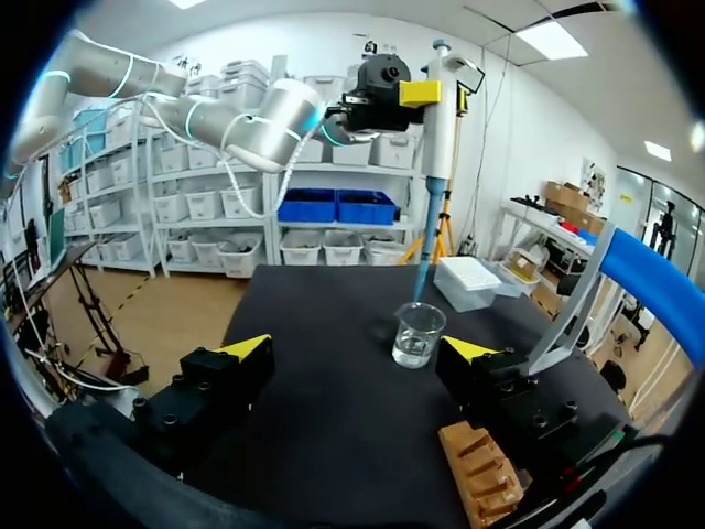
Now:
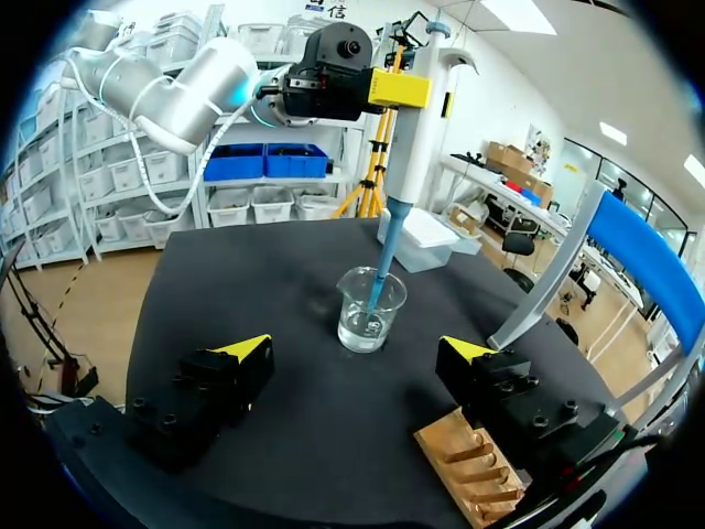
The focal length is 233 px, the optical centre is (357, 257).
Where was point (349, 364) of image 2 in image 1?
[394, 375]
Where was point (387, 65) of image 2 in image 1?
hidden
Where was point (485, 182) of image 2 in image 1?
[542, 225]
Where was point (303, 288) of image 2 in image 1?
[369, 318]
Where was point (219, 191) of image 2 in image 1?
[292, 231]
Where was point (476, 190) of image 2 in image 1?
[536, 233]
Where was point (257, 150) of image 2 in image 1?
[329, 196]
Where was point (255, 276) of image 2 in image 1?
[331, 306]
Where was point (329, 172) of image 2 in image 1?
[397, 219]
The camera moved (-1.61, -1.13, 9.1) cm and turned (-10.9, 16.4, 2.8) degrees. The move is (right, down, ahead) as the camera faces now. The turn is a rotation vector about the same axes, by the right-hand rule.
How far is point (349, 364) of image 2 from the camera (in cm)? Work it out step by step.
Same point in image 1: (394, 375)
Lens distortion: too large to triangulate
Depth ≈ 24.1 cm
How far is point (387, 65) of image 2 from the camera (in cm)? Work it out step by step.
Same point in image 1: hidden, so can't triangulate
Depth ≈ 128.9 cm
